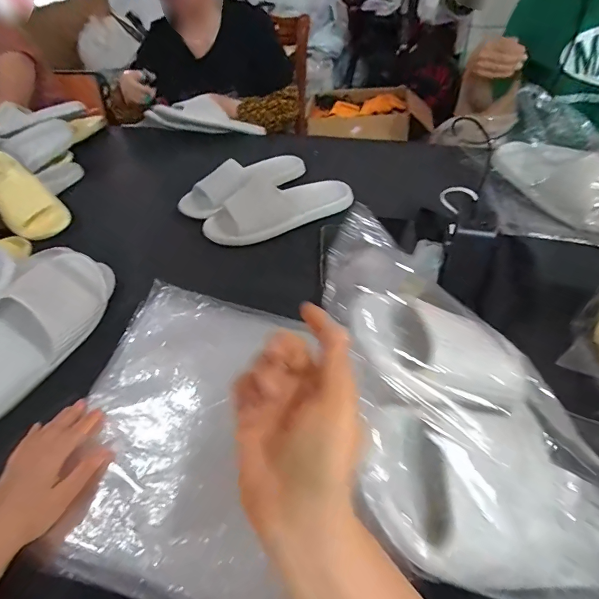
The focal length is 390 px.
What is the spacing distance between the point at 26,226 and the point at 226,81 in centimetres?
80.3

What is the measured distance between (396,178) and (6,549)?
34.99 inches

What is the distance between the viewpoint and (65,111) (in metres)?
1.003

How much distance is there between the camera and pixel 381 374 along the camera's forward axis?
27.9 cm

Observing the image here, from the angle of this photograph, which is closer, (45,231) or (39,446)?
(39,446)

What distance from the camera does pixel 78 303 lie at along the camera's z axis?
550 mm

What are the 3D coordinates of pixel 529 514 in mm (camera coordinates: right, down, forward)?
(145, 136, 248)

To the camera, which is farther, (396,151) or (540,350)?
(396,151)

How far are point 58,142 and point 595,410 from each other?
1174mm

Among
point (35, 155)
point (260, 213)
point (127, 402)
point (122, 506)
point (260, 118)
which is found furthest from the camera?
point (260, 118)

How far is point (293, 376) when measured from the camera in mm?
249

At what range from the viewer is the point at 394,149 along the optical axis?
3.070 feet

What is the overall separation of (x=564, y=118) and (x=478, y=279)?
0.502 metres

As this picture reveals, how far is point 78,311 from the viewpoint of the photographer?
550mm

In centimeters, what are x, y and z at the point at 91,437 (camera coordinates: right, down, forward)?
(-24.0, 15.9, 45.2)

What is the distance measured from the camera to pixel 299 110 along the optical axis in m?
1.327

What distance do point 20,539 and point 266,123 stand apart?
116.2 centimetres

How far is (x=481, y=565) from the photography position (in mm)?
237

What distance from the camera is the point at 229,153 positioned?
1.112 m

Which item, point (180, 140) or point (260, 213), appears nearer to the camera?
point (260, 213)

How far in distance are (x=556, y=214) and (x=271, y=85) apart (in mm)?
1083

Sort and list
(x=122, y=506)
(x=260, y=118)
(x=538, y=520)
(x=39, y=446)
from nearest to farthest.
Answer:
(x=538, y=520) < (x=122, y=506) < (x=39, y=446) < (x=260, y=118)

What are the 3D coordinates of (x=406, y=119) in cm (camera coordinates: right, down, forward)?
(58.7, -98.8, 215.5)
